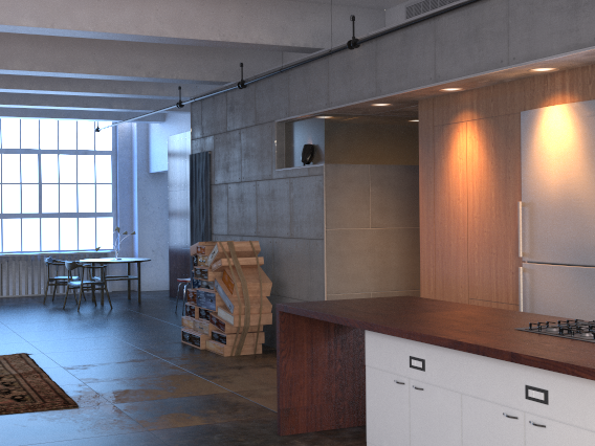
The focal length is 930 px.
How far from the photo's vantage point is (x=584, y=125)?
695 cm

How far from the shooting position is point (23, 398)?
820 cm

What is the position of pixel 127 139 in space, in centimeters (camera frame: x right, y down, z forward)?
(-364, -178, 1986)

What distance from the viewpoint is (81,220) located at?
19.6 meters

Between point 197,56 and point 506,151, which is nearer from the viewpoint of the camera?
point 506,151

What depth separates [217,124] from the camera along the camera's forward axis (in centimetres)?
1284

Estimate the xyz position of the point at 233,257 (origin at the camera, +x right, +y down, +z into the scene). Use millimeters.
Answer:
(-734, 388, 10601)

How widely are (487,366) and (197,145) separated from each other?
9.42 meters

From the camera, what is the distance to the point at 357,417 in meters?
7.04

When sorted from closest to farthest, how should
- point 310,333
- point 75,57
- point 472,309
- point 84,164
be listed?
point 472,309, point 310,333, point 75,57, point 84,164

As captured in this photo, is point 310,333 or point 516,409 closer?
point 516,409

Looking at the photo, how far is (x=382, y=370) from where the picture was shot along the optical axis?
18.6 feet

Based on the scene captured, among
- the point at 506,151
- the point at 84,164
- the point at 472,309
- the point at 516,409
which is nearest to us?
the point at 516,409

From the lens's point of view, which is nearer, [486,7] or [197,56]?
[486,7]

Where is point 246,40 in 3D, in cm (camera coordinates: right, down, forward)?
(-55, -198, 1001)

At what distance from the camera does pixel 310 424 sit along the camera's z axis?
22.5 ft

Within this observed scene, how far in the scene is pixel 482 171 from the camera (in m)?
8.19

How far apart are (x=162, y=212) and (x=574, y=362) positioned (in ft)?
53.5

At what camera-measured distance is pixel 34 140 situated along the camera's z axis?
62.8 ft

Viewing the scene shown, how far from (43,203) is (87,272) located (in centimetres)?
169

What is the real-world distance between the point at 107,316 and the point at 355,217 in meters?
6.19

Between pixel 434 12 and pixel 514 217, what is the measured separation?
6.21 ft

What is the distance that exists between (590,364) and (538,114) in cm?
381
